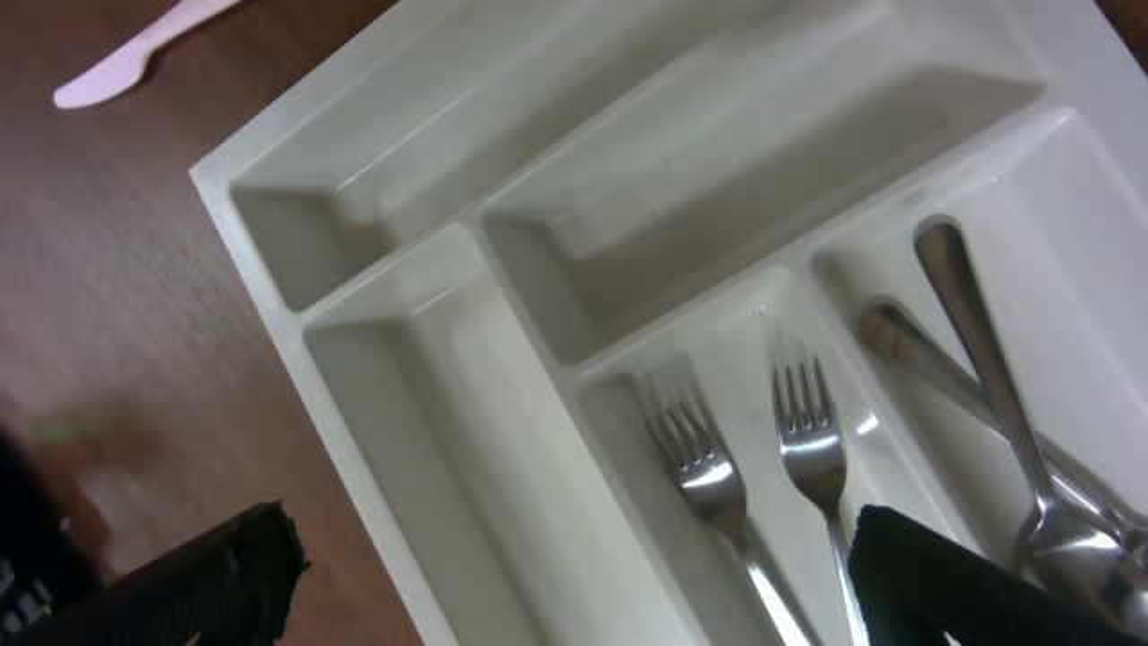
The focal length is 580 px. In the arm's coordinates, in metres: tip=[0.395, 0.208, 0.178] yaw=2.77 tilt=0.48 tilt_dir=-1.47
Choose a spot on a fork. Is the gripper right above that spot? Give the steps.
Fork: pixel (811, 440)
Going straight down, the gripper lands at: (659, 392)
Error right in the picture ~ 0.067 m
Error up in the picture ~ -0.019 m
Picture right, in the arm's axes = (cos(yaw), sin(yaw)) = (cos(2.77), sin(2.77)) = (-0.932, 0.363)
Picture up, in the arm's axes = (-sin(yaw), cos(yaw)) = (-0.363, -0.932)
Move = error right * picture right + error up * picture up = 0.067 * (-0.932, 0.363) + (-0.019) * (-0.363, -0.932) = (-0.056, 0.042) m
Target = tip + move = (0.395, 0.208) + (-0.056, 0.042) = (0.339, 0.250) m
Length of the move = sqrt((-0.056)**2 + 0.042**2) = 0.070 m
Lined up (within 0.02 m)? 0.070 >= 0.02, so no
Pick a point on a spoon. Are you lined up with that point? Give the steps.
Spoon: pixel (894, 338)
Going straight down, the gripper lands at: (659, 392)
Error right in the picture ~ 0.100 m
Error up in the picture ~ 0.026 m
Picture right, in the arm's axes = (cos(yaw), sin(yaw)) = (cos(2.77), sin(2.77)) = (-0.932, 0.363)
Picture up, in the arm's axes = (-sin(yaw), cos(yaw)) = (-0.363, -0.932)
Move = error right * picture right + error up * picture up = 0.100 * (-0.932, 0.363) + 0.026 * (-0.363, -0.932) = (-0.103, 0.012) m
Target = tip + move = (0.395, 0.208) + (-0.103, 0.012) = (0.292, 0.220) m
Length of the move = sqrt((-0.103)**2 + 0.012**2) = 0.104 m
Lined up (within 0.02 m)? 0.104 >= 0.02, so no
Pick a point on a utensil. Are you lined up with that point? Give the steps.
Utensil: pixel (1078, 562)
Going straight down, the gripper lands at: (659, 392)
Error right in the picture ~ 0.170 m
Error up in the picture ~ -0.064 m
Picture right, in the arm's axes = (cos(yaw), sin(yaw)) = (cos(2.77), sin(2.77)) = (-0.932, 0.363)
Picture up, in the arm's axes = (-sin(yaw), cos(yaw)) = (-0.363, -0.932)
Move = error right * picture right + error up * picture up = 0.170 * (-0.932, 0.363) + (-0.064) * (-0.363, -0.932) = (-0.135, 0.121) m
Target = tip + move = (0.395, 0.208) + (-0.135, 0.121) = (0.260, 0.329) m
Length of the move = sqrt((-0.135)**2 + 0.121**2) = 0.181 m
Lined up (within 0.02 m)? 0.181 >= 0.02, so no
